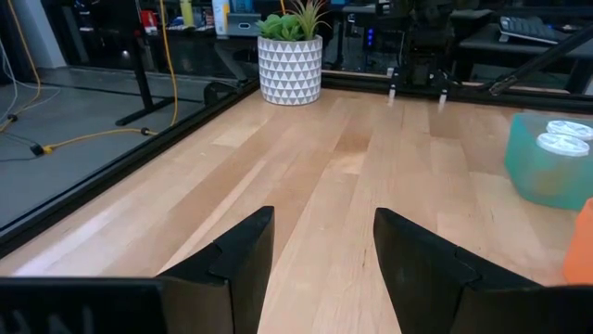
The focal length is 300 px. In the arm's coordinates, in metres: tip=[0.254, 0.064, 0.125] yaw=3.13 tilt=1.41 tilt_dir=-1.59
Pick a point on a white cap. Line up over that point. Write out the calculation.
White cap: at (565, 145)
Spot straight below the gripper: below the picture
Error right in the picture ~ 0.279 m
Error up in the picture ~ 0.207 m
Picture right, in the arm's axes = (cos(yaw), sin(yaw)) = (cos(3.13), sin(3.13)) = (-1.000, 0.012)
Picture up, in the arm's axes = (-sin(yaw), cos(yaw)) = (-0.012, -1.000)
Move = error right * picture right + error up * picture up = 0.279 * (-1.000, 0.012) + 0.207 * (-0.012, -1.000) = (-0.281, -0.204) m
New position = tip + move = (0.254, 0.064) + (-0.281, -0.204) = (-0.027, -0.140) m
Length of the move = sqrt((-0.281)**2 + (-0.204)**2) = 0.347 m
Already lined up (within 0.02 m)? 0.347 >= 0.02, so no
